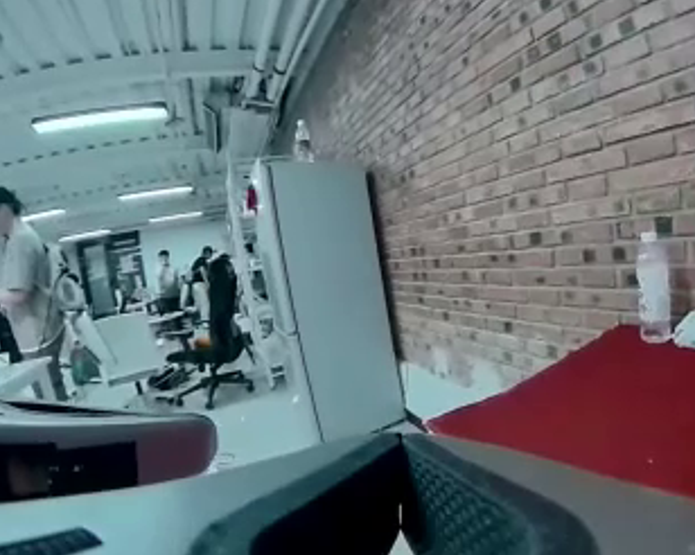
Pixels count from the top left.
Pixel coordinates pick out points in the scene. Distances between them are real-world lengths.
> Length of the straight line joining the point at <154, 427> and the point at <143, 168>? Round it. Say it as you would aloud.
four hundred eighty-two centimetres
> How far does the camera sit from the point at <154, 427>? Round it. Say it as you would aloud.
twelve centimetres
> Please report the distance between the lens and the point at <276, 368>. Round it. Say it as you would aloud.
two hundred eighty-nine centimetres
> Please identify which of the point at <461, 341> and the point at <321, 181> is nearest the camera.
the point at <461, 341>
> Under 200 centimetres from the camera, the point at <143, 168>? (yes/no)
no
